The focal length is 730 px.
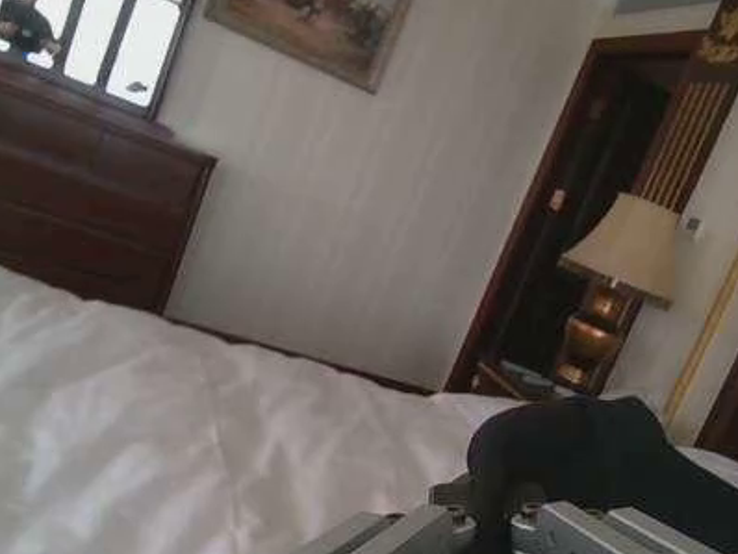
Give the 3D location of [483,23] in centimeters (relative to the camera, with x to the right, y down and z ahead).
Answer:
(53.8, -118.7, 346.6)

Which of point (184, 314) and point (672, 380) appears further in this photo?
point (184, 314)

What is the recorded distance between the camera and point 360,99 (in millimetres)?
3390

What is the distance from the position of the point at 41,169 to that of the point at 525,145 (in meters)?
2.187

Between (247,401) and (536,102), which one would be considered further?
(536,102)

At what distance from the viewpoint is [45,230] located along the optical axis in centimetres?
269.3

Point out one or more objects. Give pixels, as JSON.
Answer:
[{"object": "black cloth", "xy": [623, 467]}]

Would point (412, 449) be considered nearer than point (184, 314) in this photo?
Yes

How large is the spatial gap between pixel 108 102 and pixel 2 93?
51.0cm

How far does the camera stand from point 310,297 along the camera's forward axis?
3.542m

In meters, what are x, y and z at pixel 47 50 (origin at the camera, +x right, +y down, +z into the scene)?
(-1.219, -0.858, 2.971)

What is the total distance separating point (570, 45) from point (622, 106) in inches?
16.96

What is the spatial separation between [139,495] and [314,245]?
2.715 meters

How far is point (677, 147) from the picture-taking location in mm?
2758

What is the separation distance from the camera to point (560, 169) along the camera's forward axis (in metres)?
3.593

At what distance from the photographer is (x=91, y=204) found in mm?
2725

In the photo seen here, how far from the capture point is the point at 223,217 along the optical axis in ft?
10.954

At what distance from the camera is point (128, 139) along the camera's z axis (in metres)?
2.717
